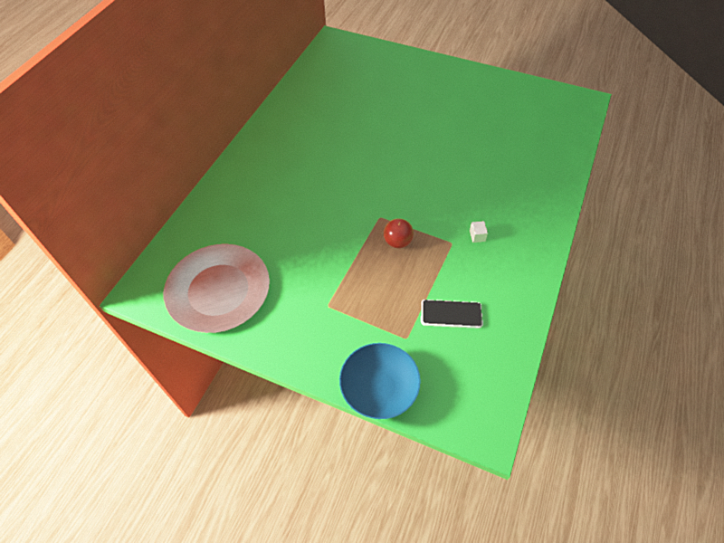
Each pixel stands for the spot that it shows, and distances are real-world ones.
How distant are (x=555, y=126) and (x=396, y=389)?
101.1 cm

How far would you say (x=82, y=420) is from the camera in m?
2.016

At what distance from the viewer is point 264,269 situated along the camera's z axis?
1370 millimetres

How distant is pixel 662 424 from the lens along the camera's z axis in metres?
1.979

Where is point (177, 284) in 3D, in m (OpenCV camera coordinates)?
(-0.465, 0.033, 1.356)

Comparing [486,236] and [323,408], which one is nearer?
[486,236]

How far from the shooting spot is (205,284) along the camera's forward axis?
1.364 metres

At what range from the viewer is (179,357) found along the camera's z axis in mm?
1798

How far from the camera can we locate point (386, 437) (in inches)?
77.41

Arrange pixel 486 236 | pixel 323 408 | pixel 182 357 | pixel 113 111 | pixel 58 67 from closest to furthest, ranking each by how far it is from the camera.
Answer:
pixel 58 67 < pixel 113 111 < pixel 486 236 < pixel 182 357 < pixel 323 408

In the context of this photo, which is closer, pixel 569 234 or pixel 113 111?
pixel 113 111

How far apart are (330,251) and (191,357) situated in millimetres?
773

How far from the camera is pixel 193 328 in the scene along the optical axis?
4.195ft

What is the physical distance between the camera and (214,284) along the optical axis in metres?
1.364

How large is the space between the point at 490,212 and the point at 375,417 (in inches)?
26.80

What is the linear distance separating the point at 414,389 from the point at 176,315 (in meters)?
0.599

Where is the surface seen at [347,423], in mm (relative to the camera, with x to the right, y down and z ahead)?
(-52, 564, 1998)

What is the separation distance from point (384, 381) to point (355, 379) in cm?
6.6

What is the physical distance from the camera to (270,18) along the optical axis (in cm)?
163.9

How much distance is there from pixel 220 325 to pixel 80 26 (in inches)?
26.81

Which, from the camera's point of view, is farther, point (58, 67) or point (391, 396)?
point (391, 396)

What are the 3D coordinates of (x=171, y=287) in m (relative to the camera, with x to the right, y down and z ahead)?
(-0.478, 0.040, 1.347)

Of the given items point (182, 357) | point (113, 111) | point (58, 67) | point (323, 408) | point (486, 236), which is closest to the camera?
point (58, 67)
